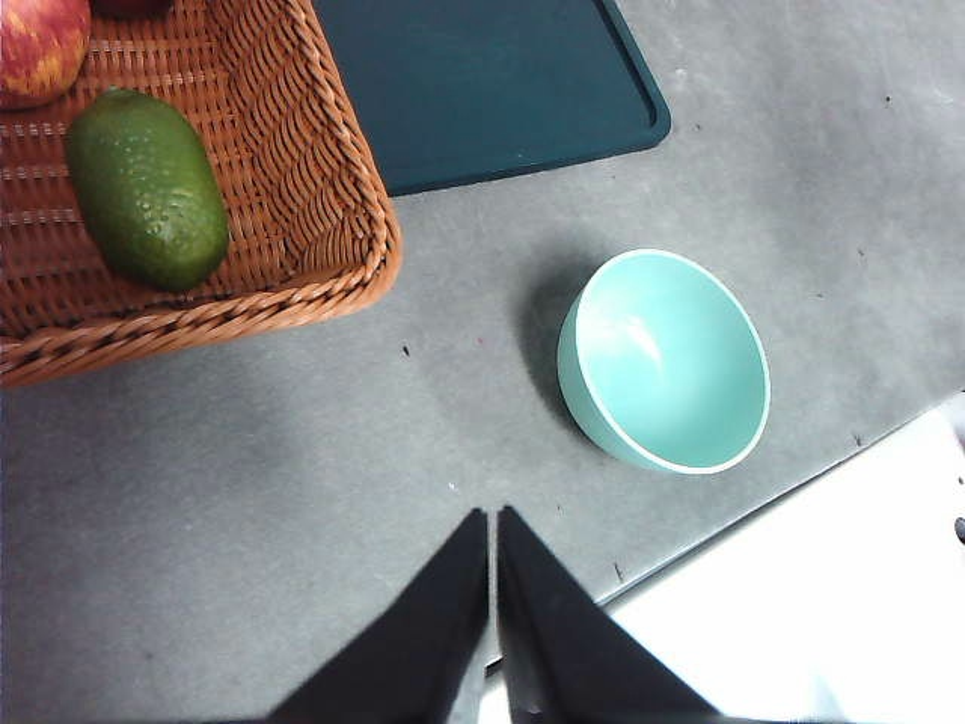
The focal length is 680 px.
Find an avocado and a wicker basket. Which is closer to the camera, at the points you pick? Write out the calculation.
Avocado: at (145, 187), depth: about 25.6 cm
Wicker basket: at (324, 181), depth: about 31.0 cm
Comparison: 25.6 < 31.0
Closer to the camera: avocado
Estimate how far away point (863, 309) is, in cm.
51.7
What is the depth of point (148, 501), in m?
0.277
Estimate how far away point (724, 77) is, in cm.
53.4
